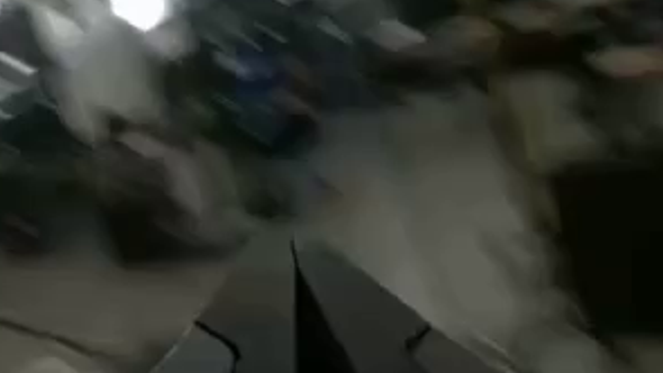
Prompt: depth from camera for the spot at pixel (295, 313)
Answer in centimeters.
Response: 8 cm

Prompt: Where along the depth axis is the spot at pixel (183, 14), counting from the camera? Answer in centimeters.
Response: 436 cm

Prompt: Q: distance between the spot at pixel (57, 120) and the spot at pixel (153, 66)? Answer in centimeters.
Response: 69 cm

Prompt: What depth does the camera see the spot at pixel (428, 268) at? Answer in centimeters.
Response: 294 cm

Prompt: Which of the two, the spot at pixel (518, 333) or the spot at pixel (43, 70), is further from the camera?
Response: the spot at pixel (43, 70)

